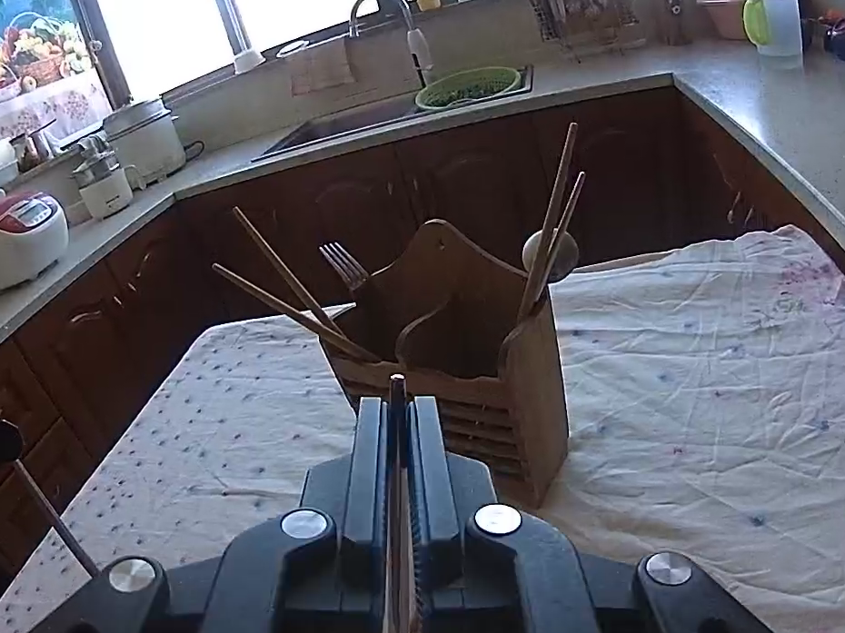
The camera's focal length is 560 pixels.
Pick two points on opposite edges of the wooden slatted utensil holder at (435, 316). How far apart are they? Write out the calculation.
Actual size ≈ 17.3 cm
Edges: (362, 291), (566, 415)
Apparent size = sqrt((566 - 362)^2 + (415 - 291)^2) = 239 px
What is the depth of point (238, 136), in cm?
209.8
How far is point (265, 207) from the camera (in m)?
1.573
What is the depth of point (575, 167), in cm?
129.8
